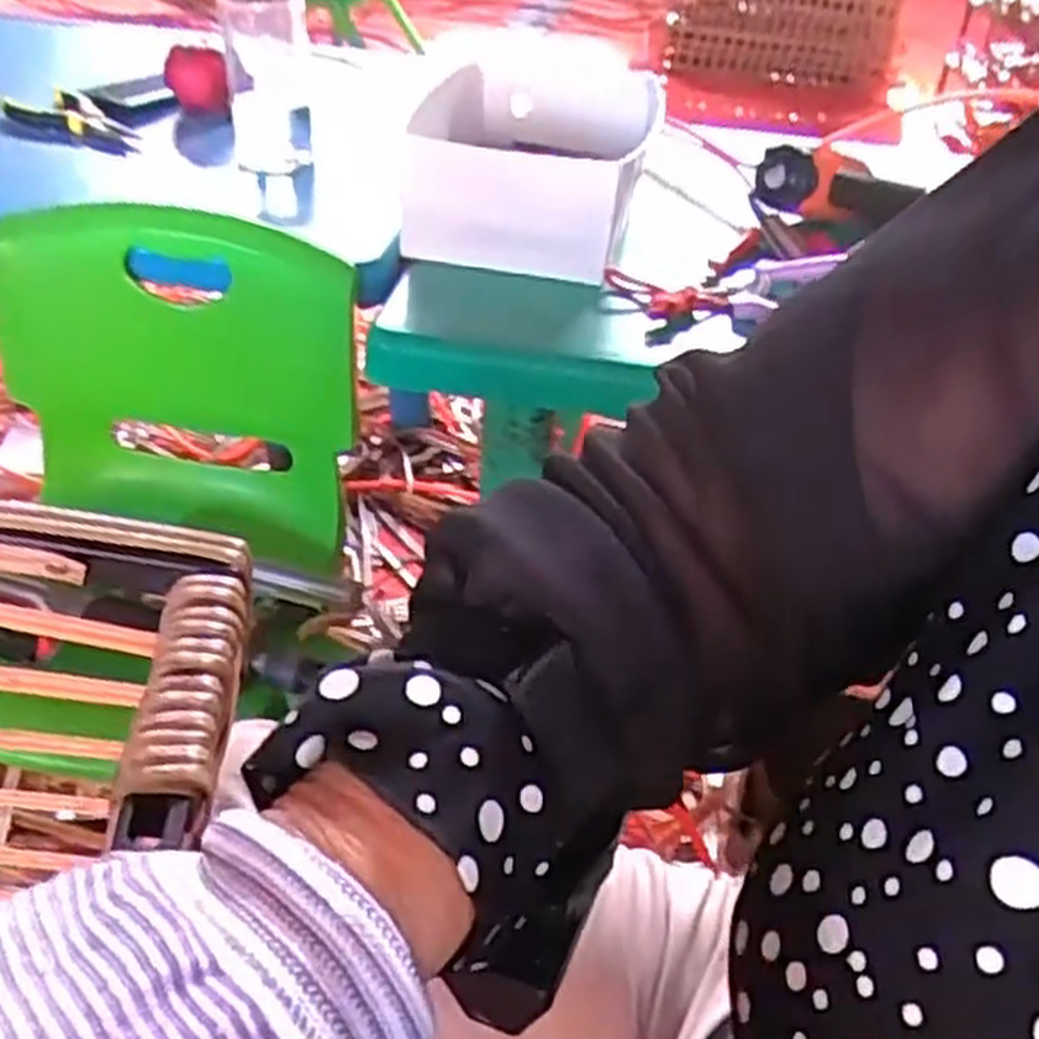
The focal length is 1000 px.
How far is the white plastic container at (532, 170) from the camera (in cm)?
85.6
